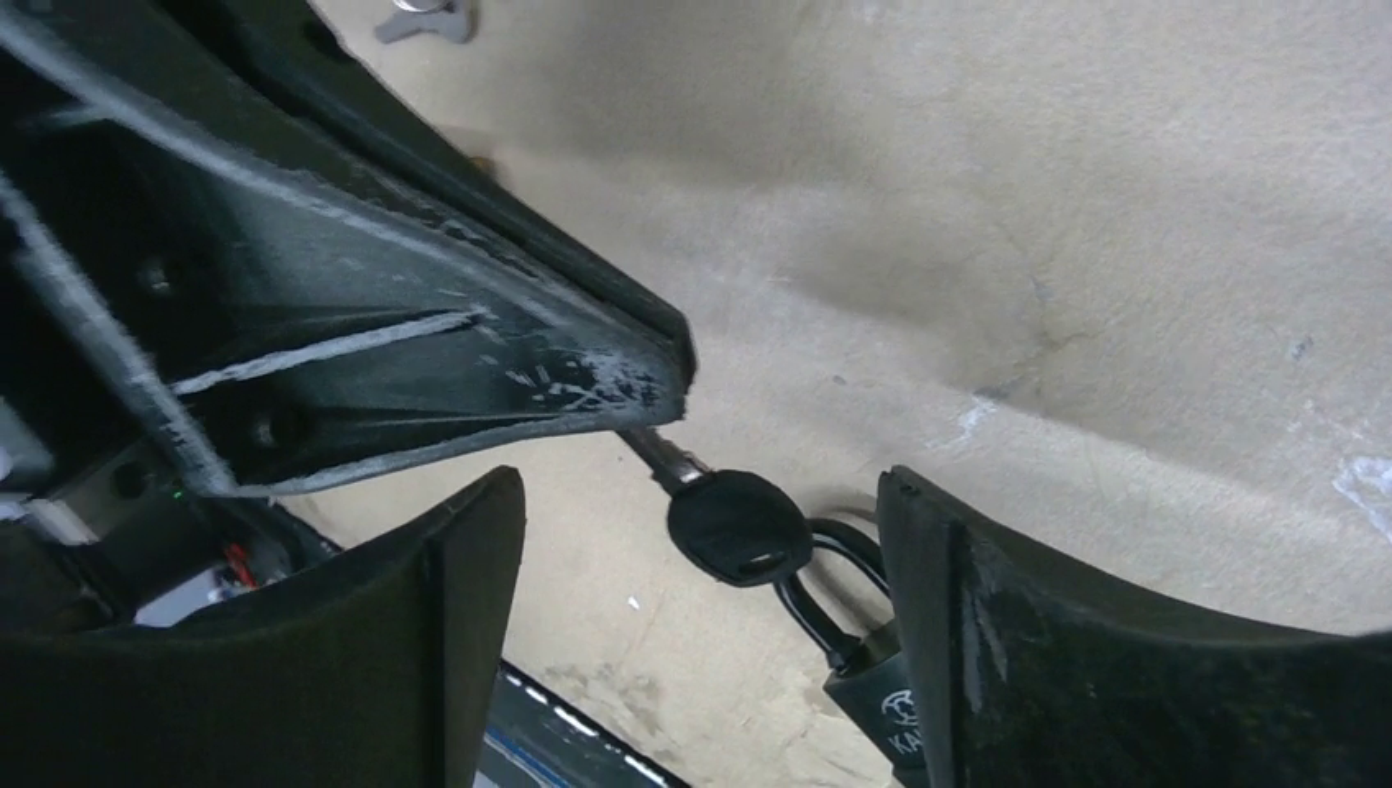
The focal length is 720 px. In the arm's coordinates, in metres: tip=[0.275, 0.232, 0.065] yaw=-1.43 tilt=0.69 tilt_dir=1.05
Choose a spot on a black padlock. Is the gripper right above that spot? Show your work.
Black padlock: pixel (867, 682)
Going straight down, the gripper lands at: (701, 478)
Gap right in the picture: about 0.032 m
Gap up in the picture: about -0.072 m
Picture right, in the arm's axes = (cos(yaw), sin(yaw)) = (cos(-1.43), sin(-1.43)) = (0.140, -0.990)
Picture up, in the arm's axes = (-sin(yaw), cos(yaw)) = (0.990, 0.140)
Move = gap right * picture right + gap up * picture up = 0.032 * (0.140, -0.990) + (-0.072) * (0.990, 0.140) = (-0.067, -0.042) m
New position = tip + move = (0.275, 0.232) + (-0.067, -0.042) = (0.208, 0.190) m
Distance to move = sqrt((-0.067)^2 + (-0.042)^2) = 0.079 m
Lined up (within 0.02 m)? 0.079 >= 0.02, so no
